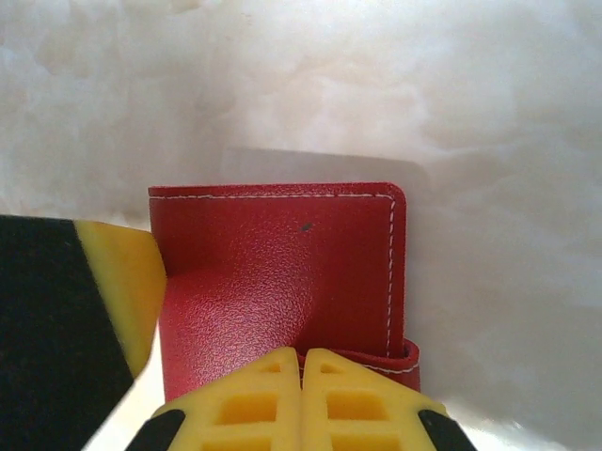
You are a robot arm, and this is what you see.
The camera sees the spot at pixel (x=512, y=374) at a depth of 3.5 inches.
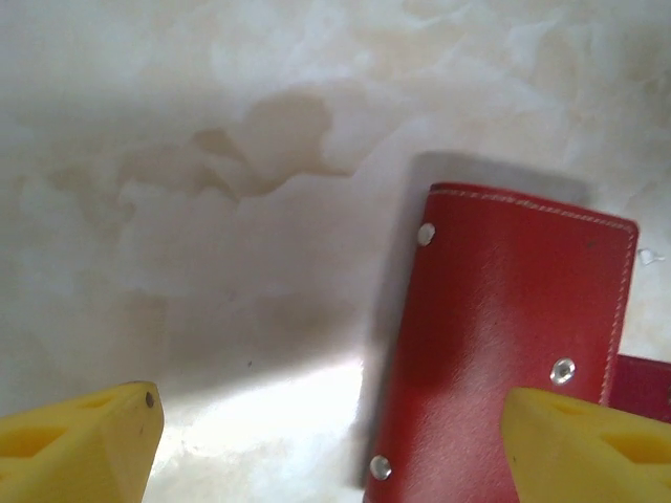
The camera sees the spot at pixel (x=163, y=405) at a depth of 4.5 inches.
